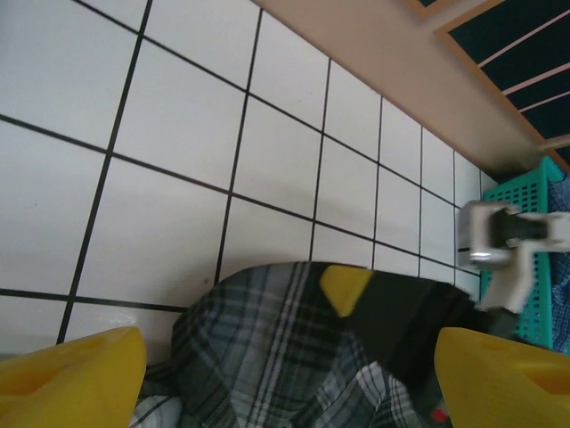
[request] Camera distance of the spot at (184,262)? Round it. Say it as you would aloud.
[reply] Twenty-seven centimetres
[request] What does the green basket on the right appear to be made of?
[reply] Plastic, by the look of it.
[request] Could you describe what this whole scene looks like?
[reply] A rumpled dark plaid cloth lies on a white surface marked with a grid of dark lines, with yellow gripper fingers at the bottom corners. A blurry white and dark mechanical-looking object reaches in from the right, near a green basket. Along the top right there is a light brown area with dark rectangular panels.
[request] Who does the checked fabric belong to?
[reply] I can't tell from the photo who owns it.
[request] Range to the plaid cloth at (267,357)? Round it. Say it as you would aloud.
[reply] Twenty-four centimetres
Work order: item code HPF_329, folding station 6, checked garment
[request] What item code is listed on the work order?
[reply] The item code listed is HPF_329.
